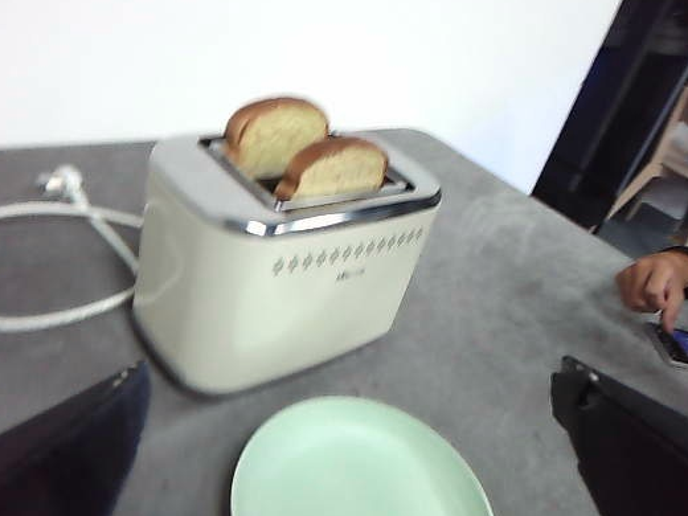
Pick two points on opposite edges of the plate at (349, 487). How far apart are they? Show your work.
True size ≈ 19.5 cm
Edge pixels: (232, 485), (479, 485)
Size in the image = 479 − 232 = 247 px
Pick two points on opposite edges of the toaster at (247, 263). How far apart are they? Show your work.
True size ≈ 24.9 cm
Edge pixels: (140, 265), (417, 261)
Size in the image = √((417 − 140)² + (265 − 261)²) = 277 px
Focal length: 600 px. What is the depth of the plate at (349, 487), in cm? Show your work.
Distance = focal length × true size ÷ size in the image = 600 × 19.5 ÷ 247 = 47.4 cm
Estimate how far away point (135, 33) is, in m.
0.795
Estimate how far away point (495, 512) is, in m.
0.495
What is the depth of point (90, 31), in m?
0.755
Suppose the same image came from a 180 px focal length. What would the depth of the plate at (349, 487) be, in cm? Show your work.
Distance = focal length × true size ÷ size in the image = 180 × 19.5 ÷ 247 = 14.2 cm
